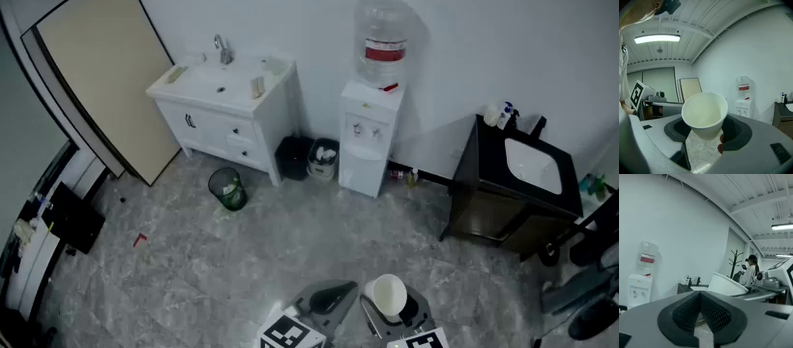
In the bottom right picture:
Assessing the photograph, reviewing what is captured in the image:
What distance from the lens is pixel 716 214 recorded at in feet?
5.627

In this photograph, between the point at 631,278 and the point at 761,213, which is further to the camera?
the point at 761,213

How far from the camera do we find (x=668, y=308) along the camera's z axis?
61 mm

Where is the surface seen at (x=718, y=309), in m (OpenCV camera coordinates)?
(0.015, 0.054, 0.074)

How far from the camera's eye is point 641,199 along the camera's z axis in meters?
0.686

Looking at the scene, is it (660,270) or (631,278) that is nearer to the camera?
(631,278)

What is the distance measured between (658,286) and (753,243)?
4.261 metres

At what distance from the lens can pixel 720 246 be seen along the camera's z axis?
6.208ft

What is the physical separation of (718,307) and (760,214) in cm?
268.1

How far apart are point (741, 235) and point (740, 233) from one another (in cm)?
19.1

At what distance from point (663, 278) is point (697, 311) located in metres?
1.229

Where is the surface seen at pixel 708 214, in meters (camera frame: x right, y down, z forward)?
(0.080, -1.114, 1.557)

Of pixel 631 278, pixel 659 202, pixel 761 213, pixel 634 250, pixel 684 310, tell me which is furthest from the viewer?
pixel 761 213

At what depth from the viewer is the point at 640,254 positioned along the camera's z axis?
2.251 feet

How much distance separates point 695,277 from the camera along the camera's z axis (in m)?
1.491

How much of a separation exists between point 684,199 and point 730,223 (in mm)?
1526

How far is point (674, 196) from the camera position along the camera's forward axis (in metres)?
1.018

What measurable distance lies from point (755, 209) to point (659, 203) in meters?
2.286

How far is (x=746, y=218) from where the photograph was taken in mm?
2021

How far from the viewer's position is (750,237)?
2829 millimetres

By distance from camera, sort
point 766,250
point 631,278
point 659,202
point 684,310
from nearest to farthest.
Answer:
point 684,310, point 631,278, point 659,202, point 766,250

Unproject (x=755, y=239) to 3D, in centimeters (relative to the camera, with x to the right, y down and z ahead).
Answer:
(223.6, -91.5, 290.3)

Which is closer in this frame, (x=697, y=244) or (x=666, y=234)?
(x=666, y=234)
